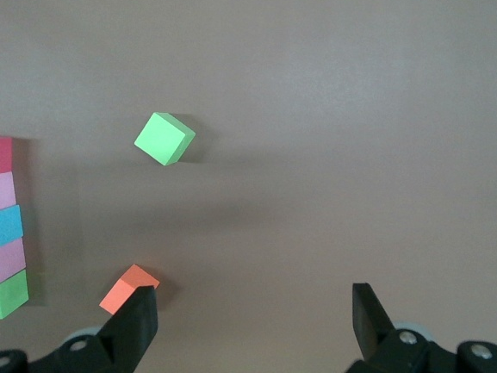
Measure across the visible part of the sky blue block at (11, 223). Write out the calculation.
Physical size ≈ 6.0 cm
Edges: (11, 207), (11, 241)
Size in the image = 241 - 207 = 34 px
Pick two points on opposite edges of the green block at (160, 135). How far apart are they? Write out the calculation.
Physical size ≈ 6.9 cm
Edges: (146, 125), (183, 151)
Size in the image = √((183 - 146)² + (151 - 125)²) = 45 px
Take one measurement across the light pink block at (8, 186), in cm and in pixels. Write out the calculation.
Physical size ≈ 5.9 cm
Edges: (8, 172), (8, 207)
Size in the image = 207 - 172 = 35 px
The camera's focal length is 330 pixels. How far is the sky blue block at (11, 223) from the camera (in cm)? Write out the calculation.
Distance from the camera = focal length × physical size / size in the image = 330 × 6.0 / 34 = 58.2 cm
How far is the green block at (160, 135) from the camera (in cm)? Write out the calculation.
Distance from the camera = focal length × physical size / size in the image = 330 × 6.9 / 45 = 50.6 cm
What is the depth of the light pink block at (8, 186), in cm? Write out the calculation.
Distance from the camera = focal length × physical size / size in the image = 330 × 5.9 / 35 = 55.6 cm
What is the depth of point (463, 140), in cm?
56.9
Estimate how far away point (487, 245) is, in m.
0.598
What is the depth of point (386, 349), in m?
0.101
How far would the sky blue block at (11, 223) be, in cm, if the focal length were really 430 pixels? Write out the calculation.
Distance from the camera = focal length × physical size / size in the image = 430 × 6.0 / 34 = 75.9 cm
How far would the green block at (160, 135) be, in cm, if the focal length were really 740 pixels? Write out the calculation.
Distance from the camera = focal length × physical size / size in the image = 740 × 6.9 / 45 = 113.5 cm
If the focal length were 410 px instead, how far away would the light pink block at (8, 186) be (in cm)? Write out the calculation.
Distance from the camera = focal length × physical size / size in the image = 410 × 5.9 / 35 = 69.1 cm
